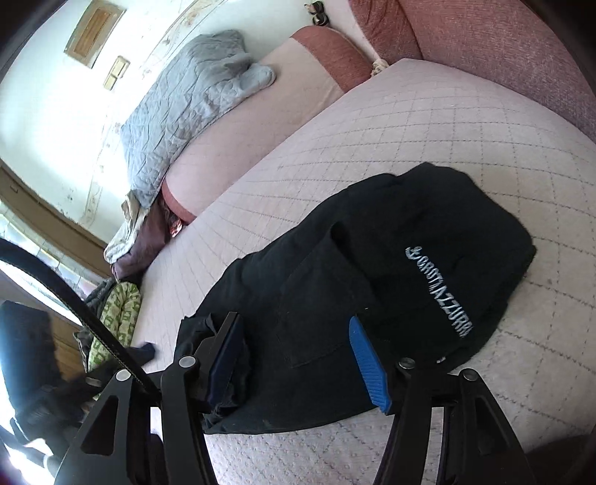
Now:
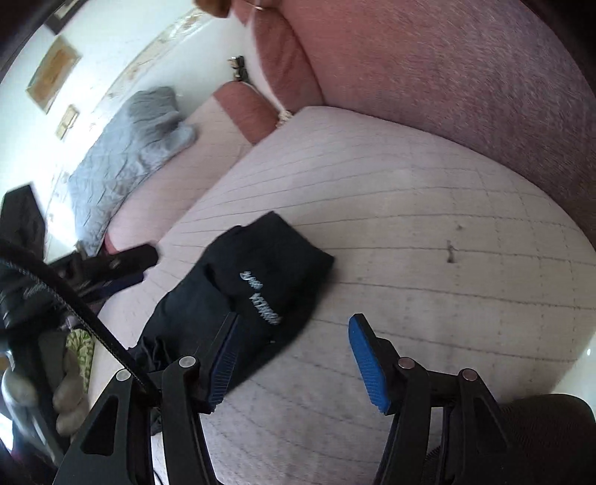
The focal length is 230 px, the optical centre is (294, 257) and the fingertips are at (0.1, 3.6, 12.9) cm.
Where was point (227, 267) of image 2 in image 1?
[372, 233]
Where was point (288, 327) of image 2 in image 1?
[475, 338]
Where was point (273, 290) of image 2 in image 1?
[461, 282]
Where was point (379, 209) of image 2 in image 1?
[553, 193]
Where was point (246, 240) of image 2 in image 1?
[409, 198]
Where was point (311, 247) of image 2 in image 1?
[520, 227]
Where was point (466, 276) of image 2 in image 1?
out of view
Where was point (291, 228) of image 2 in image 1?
[481, 191]
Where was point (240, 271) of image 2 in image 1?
[403, 243]
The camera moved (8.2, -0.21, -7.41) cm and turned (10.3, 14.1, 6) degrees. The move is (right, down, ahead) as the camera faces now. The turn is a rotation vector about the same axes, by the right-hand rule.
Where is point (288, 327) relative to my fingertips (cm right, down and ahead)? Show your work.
Same point in image 1: (475, 338)
Lens distortion: too large to triangulate
Estimated depth ≈ 17.9 cm
Right of the camera ≈ -0.5 cm
Down from the camera ≈ 5.6 cm
From the fingertips = (right, down, depth) − fingertips = (-0.5, 5.6, 17.9) − (0.1, 3.6, 12.9) = (-0.6, 2.0, 5.0) cm
Is that point where the fingertips would close? no
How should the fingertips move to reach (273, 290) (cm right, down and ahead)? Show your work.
Same point in image 1: (461, 282)
Lens distortion: too large to triangulate
Estimated depth ≈ 18.0 cm
Right of the camera = (x − centre x) × depth / focal length = (273 − 294) × 18.0 / 230 = -1.6 cm
Down from the camera = (y − centre y) × depth / focal length = (290 − 257) × 18.0 / 230 = 2.6 cm
From the fingertips = (right, down, depth) − fingertips = (-1.6, 2.6, 18.0) − (0.1, 3.6, 12.9) = (-1.7, -1.0, 5.1) cm
Is that point where the fingertips would close? no
